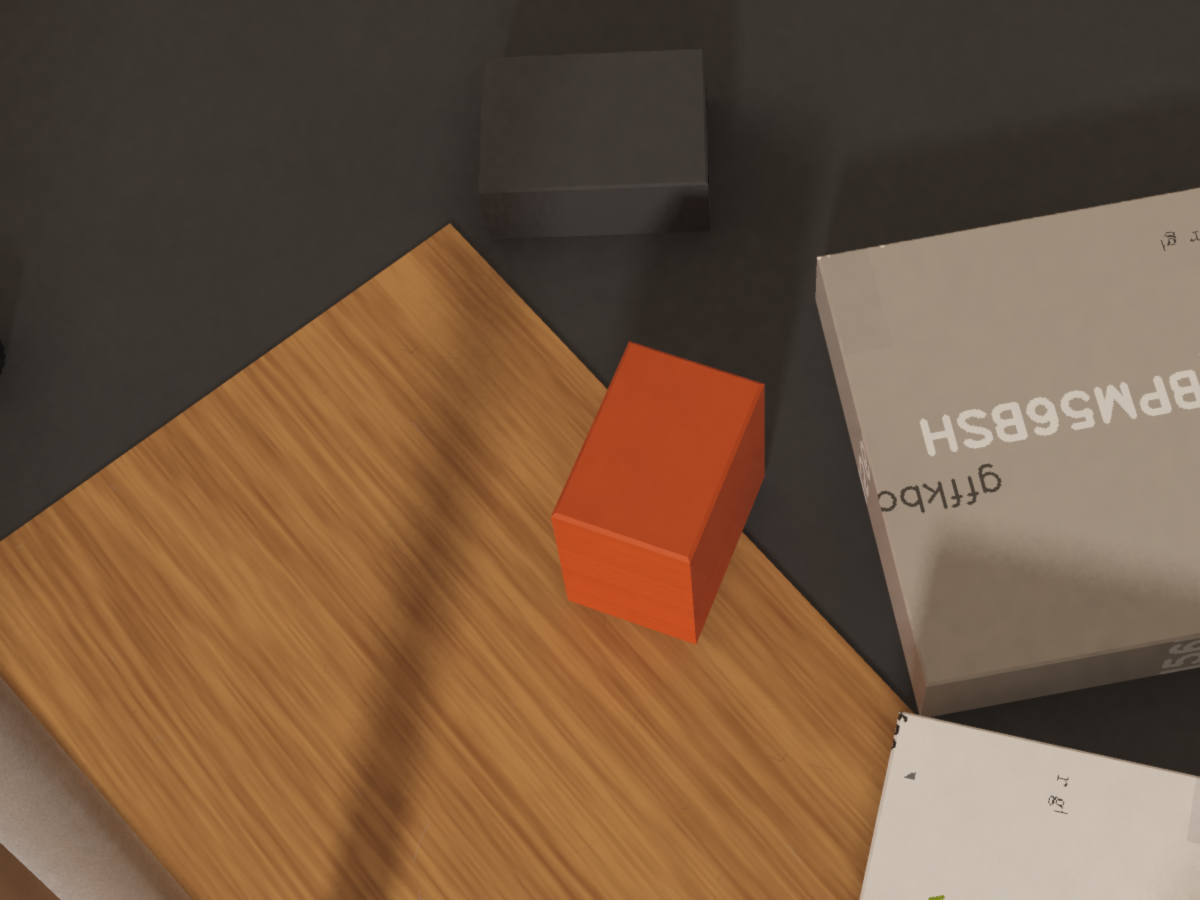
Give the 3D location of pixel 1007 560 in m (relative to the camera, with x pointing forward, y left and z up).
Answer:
(0.610, -0.112, -0.031)

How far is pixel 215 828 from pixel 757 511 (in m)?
0.18

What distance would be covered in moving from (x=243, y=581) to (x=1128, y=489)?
0.841 ft

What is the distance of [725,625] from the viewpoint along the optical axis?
0.63 m

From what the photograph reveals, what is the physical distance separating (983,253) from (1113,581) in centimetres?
11.0

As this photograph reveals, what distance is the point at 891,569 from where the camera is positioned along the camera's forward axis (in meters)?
0.62

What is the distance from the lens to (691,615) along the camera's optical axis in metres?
0.61

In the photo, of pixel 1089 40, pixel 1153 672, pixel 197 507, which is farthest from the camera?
pixel 1089 40

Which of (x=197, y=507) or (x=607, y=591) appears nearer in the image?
(x=607, y=591)

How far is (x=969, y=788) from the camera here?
0.55 m

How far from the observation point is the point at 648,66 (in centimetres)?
69.3

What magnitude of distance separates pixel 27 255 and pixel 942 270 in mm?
291

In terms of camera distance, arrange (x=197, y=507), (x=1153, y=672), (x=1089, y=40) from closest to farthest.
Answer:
(x=1153, y=672), (x=197, y=507), (x=1089, y=40)

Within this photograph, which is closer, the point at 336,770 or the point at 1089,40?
the point at 336,770

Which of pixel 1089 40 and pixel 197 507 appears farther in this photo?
pixel 1089 40

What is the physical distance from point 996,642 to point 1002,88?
205 millimetres

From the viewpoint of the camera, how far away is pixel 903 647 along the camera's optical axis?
0.63m

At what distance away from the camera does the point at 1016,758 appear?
549mm

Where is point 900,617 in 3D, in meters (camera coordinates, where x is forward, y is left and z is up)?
(0.622, -0.084, -0.047)

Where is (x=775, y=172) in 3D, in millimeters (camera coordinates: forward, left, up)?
(705, -56, 88)

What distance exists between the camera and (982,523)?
24.25 inches

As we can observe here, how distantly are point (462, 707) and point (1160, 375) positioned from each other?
0.22 m

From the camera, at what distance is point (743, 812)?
60.9 cm
